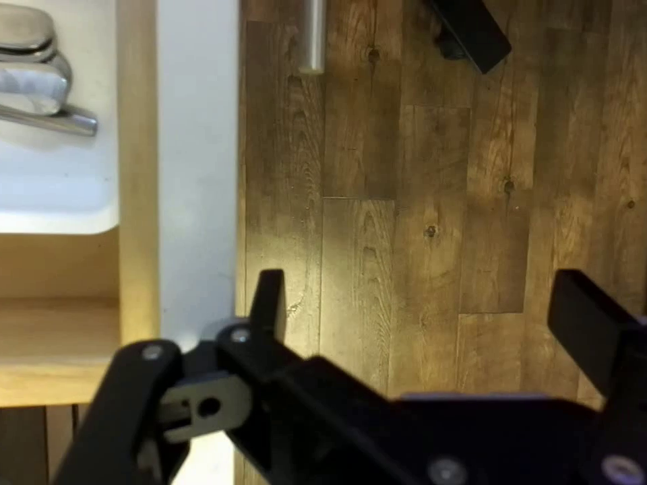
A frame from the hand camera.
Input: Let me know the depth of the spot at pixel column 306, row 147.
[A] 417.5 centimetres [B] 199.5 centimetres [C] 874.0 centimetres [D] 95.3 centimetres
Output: [D]
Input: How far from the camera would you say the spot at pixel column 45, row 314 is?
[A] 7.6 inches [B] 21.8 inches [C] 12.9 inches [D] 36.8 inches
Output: [A]
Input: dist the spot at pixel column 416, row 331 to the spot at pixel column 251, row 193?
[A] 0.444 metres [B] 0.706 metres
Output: [A]
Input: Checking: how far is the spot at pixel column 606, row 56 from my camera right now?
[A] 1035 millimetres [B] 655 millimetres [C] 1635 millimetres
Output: [A]
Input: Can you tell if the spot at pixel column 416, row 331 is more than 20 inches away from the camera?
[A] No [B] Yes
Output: [B]
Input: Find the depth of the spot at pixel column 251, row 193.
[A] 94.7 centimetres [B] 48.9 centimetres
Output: [A]
